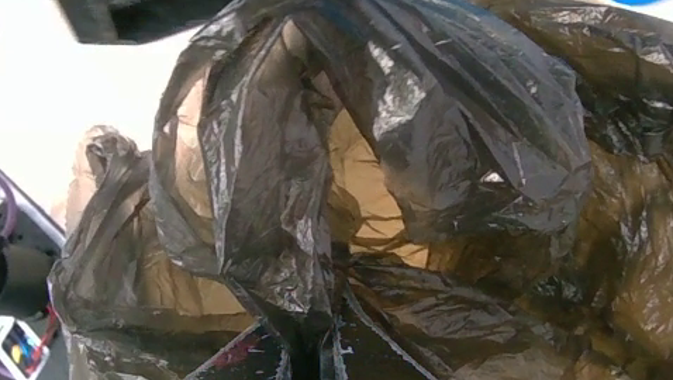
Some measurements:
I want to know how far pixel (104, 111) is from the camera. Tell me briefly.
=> Around 58.2cm.
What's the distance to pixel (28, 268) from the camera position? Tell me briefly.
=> Estimated at 51.3cm.
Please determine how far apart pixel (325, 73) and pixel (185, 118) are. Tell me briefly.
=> It comes to 2.5cm.
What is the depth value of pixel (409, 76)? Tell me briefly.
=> About 10.0cm.
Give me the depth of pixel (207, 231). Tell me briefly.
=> Pixel (207, 231) sits about 9.8cm away.
